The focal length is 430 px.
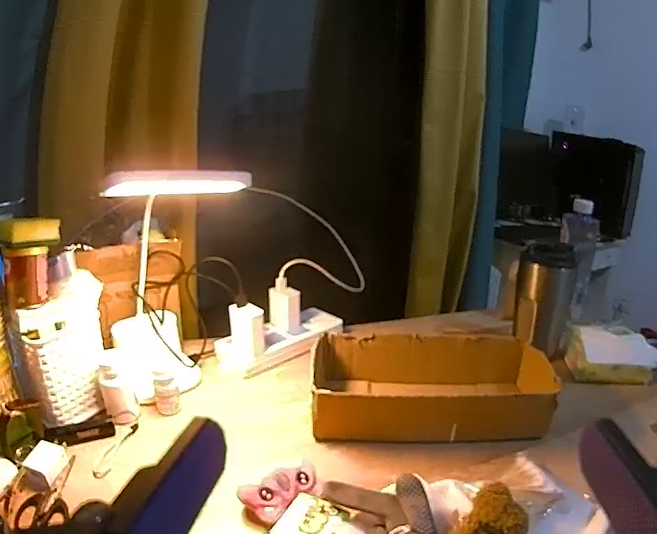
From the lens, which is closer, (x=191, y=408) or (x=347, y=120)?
(x=191, y=408)

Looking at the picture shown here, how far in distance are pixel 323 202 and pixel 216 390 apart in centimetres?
78.4

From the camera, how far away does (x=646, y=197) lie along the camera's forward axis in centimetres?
169.0

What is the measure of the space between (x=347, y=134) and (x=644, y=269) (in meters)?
1.699

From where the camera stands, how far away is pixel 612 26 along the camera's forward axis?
161.2 cm

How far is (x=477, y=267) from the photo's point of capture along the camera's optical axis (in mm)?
1250

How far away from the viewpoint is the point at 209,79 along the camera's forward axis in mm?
924

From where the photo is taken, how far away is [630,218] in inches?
63.02

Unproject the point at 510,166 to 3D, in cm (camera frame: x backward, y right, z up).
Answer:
(-160.3, 73.1, 42.8)

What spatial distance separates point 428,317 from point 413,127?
615 mm

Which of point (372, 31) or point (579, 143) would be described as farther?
point (579, 143)

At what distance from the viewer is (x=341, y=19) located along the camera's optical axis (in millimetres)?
1091

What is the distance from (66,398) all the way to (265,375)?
0.857ft

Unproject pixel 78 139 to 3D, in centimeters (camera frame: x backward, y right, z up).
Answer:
(-52.4, -36.7, 18.8)

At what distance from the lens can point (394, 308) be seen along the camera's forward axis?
4.246ft

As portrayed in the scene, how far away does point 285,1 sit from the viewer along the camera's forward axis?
98.3 centimetres

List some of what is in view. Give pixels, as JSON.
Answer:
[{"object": "cardboard box", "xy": [433, 389]}]

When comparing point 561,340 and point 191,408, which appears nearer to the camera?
point 191,408
